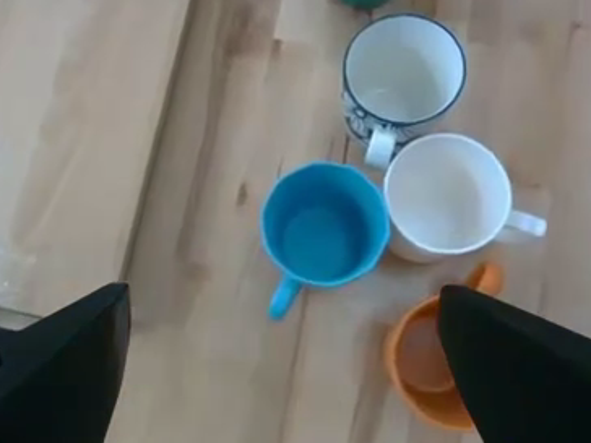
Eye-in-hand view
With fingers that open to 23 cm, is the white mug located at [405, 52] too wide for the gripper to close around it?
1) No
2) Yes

1) No

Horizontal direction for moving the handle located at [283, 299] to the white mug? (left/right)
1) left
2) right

2) right

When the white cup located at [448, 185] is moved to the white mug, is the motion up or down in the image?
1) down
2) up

2) up

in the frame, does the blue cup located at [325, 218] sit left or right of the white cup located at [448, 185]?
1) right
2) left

2) left

